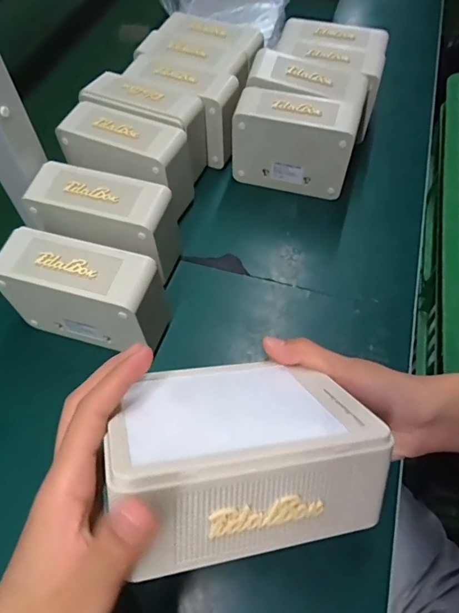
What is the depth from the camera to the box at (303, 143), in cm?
53.5
